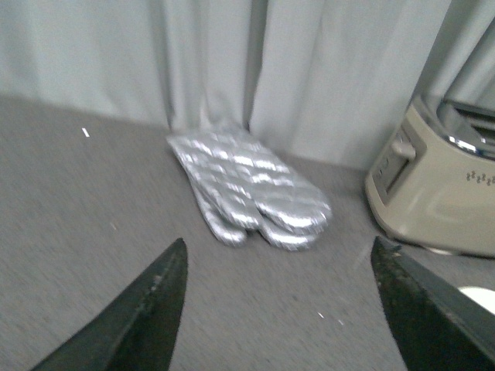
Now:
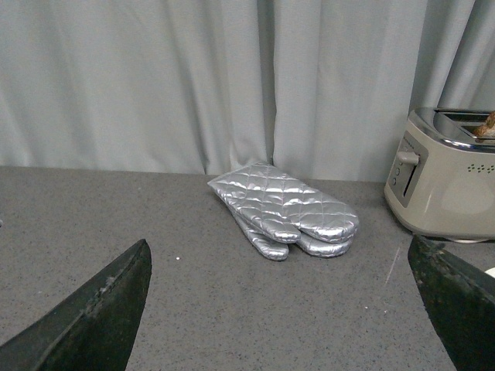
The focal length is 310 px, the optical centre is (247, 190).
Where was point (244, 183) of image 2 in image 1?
[210, 148]
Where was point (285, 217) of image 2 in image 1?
[248, 196]
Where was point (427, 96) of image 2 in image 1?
[436, 83]
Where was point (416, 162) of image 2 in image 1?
[411, 157]
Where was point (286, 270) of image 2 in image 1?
[239, 258]
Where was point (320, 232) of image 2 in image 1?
[286, 220]
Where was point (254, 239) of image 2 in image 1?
[209, 216]
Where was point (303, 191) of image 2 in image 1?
[276, 167]
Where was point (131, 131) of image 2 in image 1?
[84, 62]
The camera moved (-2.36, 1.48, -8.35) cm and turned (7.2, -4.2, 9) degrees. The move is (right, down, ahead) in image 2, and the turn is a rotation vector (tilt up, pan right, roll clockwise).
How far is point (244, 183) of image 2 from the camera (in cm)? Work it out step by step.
In image 1: (210, 148)
Lens distortion: small
Without the rotation = (210, 148) rotated by (-7.2, 4.2, -9) degrees = (230, 192)
Disparity in x = 230 - 244 = -14 px
Pixels from centre = 230 - 247 = -17 px
Depth = (focal length · move right - pixels from centre · move ahead) / disparity = (310 · (-2.36) - (-17) · (-8.35)) / (-14) = (-731.6 - 141.95) / (-14) = -873.55 / (-14) = 62.4 cm
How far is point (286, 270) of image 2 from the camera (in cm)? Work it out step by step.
In image 1: (239, 258)
Lens distortion: small
Without the rotation = (239, 258) rotated by (-7.2, 4.2, -9) degrees = (276, 299)
Disparity in y = 299 - 270 = 29 px
Pixels from centre = 299 - 190 = 109 px
Depth = (focal length · move down - pixels from centre · move ahead) / disparity = (310 · 1.48 - 109 · (-8.35)) / 29 = (458.8 - (-910.15)) / 29 = 1368.95 / 29 = 47.2 cm
